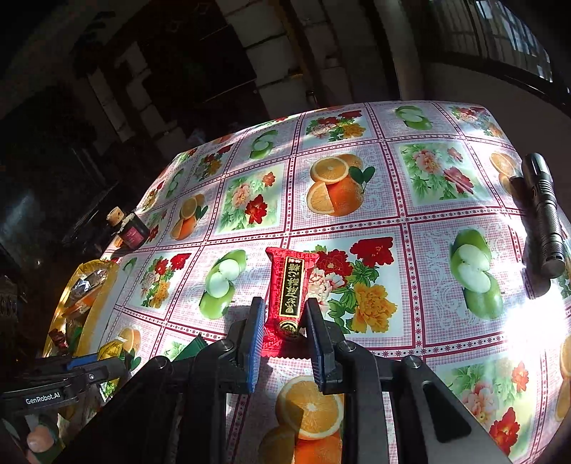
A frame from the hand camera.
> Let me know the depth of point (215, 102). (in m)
Roughly 1.931 metres.
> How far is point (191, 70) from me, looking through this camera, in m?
About 1.600 metres.
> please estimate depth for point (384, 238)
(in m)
The camera is 0.188 metres from point (384, 238).
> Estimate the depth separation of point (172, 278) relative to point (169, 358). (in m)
Point (172, 278) is farther by 0.084 metres.
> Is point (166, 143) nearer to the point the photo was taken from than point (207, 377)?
nope
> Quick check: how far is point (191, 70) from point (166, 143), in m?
Around 1.066 metres.
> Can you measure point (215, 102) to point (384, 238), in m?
Around 2.473 metres, point to point.
